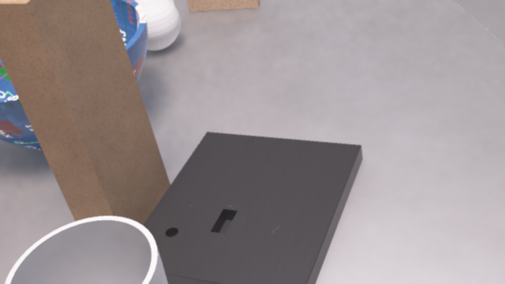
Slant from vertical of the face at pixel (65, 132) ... 0 deg
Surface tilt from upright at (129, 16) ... 14 deg
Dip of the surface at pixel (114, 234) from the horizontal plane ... 89 deg
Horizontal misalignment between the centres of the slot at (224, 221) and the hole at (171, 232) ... 1.2 inches
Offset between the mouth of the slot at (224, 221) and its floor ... 0.3 inches
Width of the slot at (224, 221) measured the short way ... 0.4 inches
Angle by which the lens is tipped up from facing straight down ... 54 deg
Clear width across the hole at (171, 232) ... 0.3 inches
